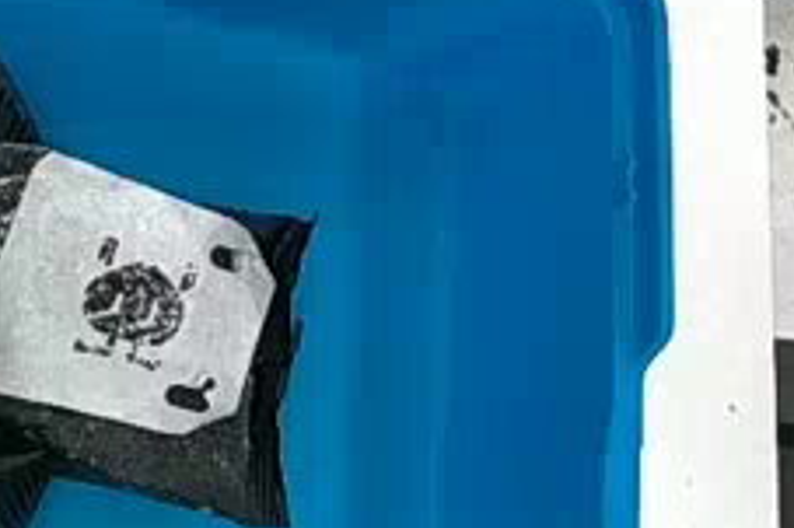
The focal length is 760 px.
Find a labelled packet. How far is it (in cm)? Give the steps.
Position in the image: (40, 305)
Opposite edges: (26, 450), (69, 159)
Size in the image = sqrt((69 - 26)^2 + (450 - 159)^2) = 294 px
True size ≈ 6.1 cm
Depth = focal length * true size / size in the image = 760 * 6.1 / 294 = 15.8 cm
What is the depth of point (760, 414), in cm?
35.0
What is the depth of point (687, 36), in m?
0.35
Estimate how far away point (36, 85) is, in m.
0.21
